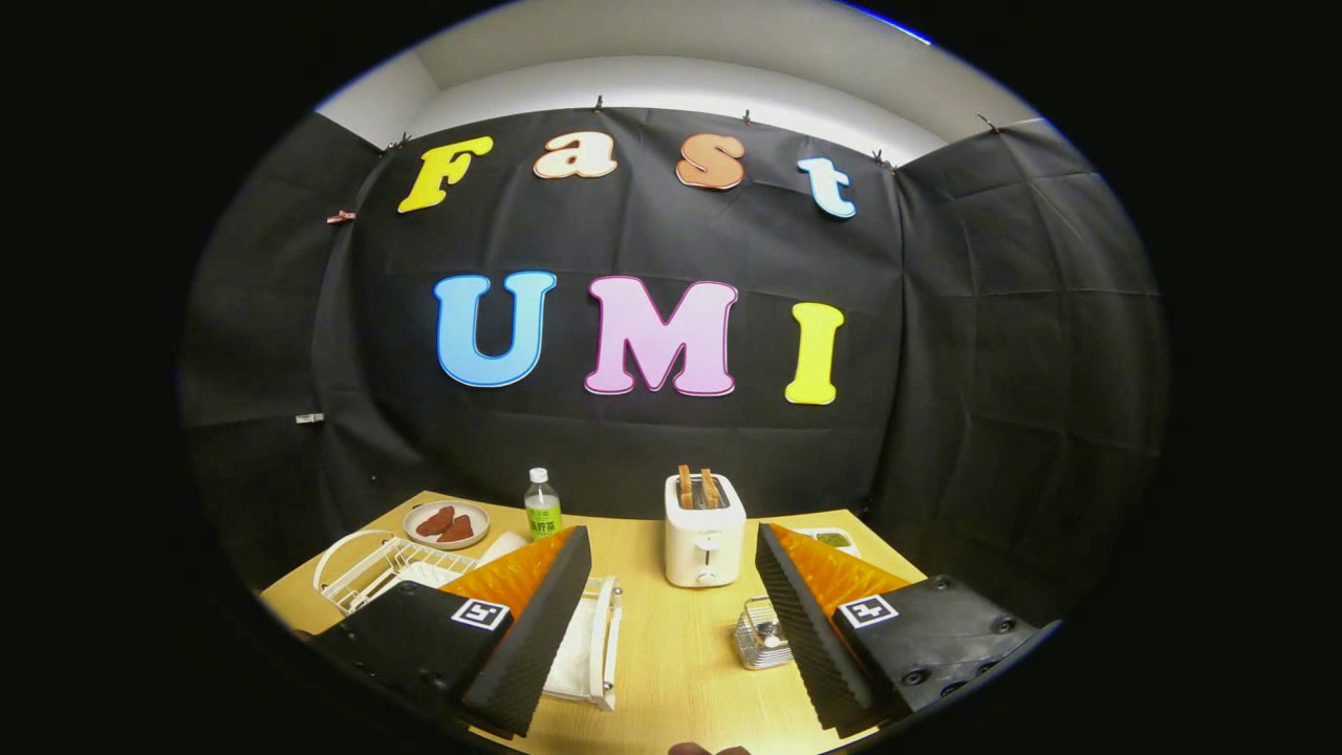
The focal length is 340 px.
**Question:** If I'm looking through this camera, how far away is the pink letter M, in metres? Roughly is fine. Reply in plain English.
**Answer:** The depth is 0.75 m.

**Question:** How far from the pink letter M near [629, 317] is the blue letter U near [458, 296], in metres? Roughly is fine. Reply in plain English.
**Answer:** I'd say 0.43 m.

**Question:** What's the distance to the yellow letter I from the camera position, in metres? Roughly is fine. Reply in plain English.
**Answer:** 0.84 m.

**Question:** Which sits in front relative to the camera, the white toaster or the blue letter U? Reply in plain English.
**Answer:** The white toaster is nearer.

